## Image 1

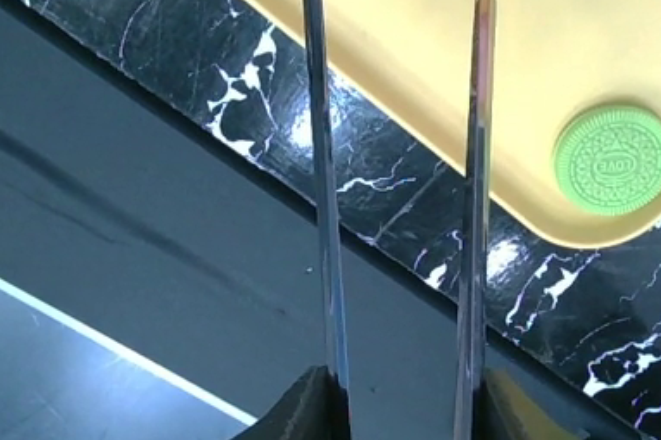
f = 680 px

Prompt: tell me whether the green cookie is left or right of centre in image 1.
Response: right

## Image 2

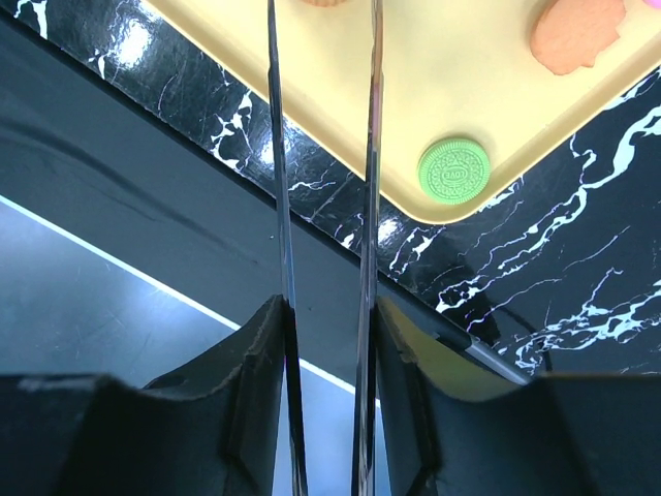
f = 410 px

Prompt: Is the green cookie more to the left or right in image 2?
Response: right

